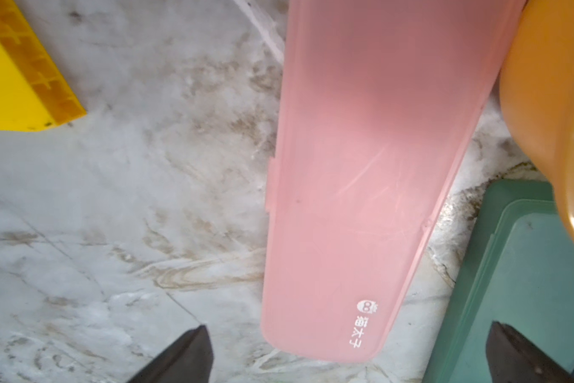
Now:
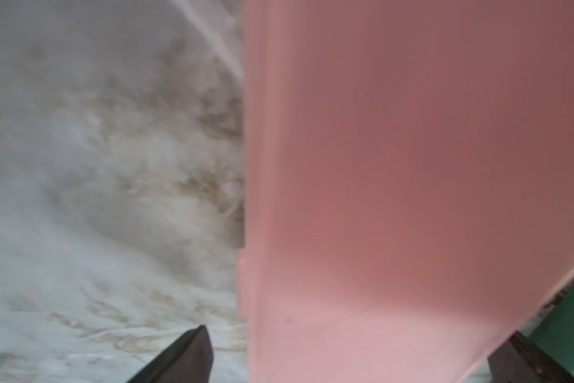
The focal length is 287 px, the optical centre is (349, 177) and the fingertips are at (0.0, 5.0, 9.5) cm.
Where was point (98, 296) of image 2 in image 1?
[155, 226]
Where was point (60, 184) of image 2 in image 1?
[156, 126]
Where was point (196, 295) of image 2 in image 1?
[228, 220]
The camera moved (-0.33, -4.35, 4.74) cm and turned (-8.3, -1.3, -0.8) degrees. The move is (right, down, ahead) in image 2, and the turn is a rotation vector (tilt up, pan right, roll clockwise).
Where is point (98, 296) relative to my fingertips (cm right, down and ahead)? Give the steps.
Match in image 1: (155, 226)
Lens distortion: small
Without the rotation = (155, 226) rotated by (8.3, 1.3, 0.8) degrees = (166, 181)
Parallax in y = 181 - 296 = -115 px
Pixels from centre = 181 - 177 = 4 px
Depth = (focal length * move down - pixels from centre * move ahead) / parallax = (287 * (-4.35) - 4 * 4.74) / (-115) = (-1248.45 - 18.96) / (-115) = -1267.41 / (-115) = 11.0 cm
Right of the camera ≈ -9.7 cm
Down from the camera ≈ 4.3 cm
From the fingertips = (right, down, depth) - fingertips = (-9.7, 4.3, 11.0) - (0.0, 5.0, 9.5) = (-9.7, -0.7, 1.5) cm
Is that point where the fingertips would close? no
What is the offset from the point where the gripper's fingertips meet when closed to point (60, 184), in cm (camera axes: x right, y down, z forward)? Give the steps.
Match in image 1: (156, 126)
Lens distortion: small
Without the rotation = (156, 126) rotated by (8.3, 1.3, 0.8) degrees = (159, 80)
Parallax in y = 80 - 184 = -104 px
Pixels from centre = 80 - 177 = -97 px
Depth = (focal length * move down - pixels from centre * move ahead) / parallax = (287 * (-4.35) - (-97) * 4.74) / (-104) = (-1248.45 - (-459.78)) / (-104) = -788.67 / (-104) = 7.6 cm
Right of the camera = (x - centre x) * depth / focal length = (60 - 349) * 7.6 / 287 = -7.7 cm
Down from the camera = (y - centre y) * depth / focal length = (184 - 177) * 7.6 / 287 = 0.2 cm
From the fingertips = (right, down, depth) - fingertips = (-7.7, 0.2, 7.6) - (0.0, 5.0, 9.5) = (-7.7, -4.8, -1.9) cm
Is that point where the fingertips would close? no
